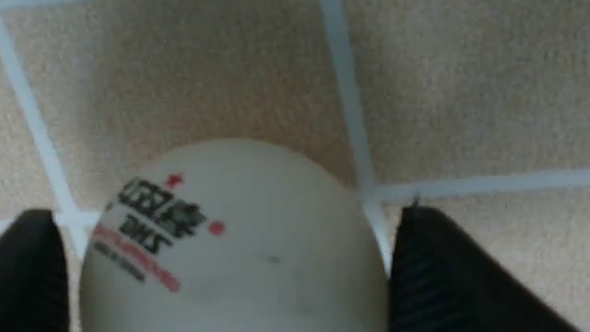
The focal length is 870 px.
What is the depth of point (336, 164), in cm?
11.8
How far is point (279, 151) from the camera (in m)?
0.108
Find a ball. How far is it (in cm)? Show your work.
Position in the image: (233, 273)
Endpoints: (82, 267), (383, 267)
Size in the image = 383 - 82 = 301 px
True size ≈ 3.5 cm
Depth = focal length × true size / size in the image = 870 × 3.5 / 301 = 10.1 cm
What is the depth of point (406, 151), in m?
0.115
